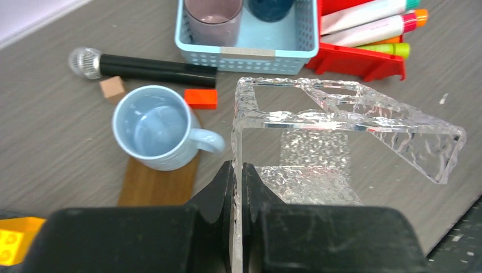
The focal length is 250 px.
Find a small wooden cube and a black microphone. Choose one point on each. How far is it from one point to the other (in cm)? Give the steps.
Small wooden cube: pixel (112, 88), depth ≈ 38.1 cm
Black microphone: pixel (92, 65), depth ≈ 37.6 cm
Gap across the image ≈ 4.5 cm
Depth gap = 38.1 - 37.6 = 0.5 cm
Total distance = √(gap across the image² + depth gap²) = √(4.5² + 0.5²) = 4.5 cm
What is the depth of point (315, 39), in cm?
36.2
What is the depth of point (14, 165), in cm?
37.1
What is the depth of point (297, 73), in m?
0.440
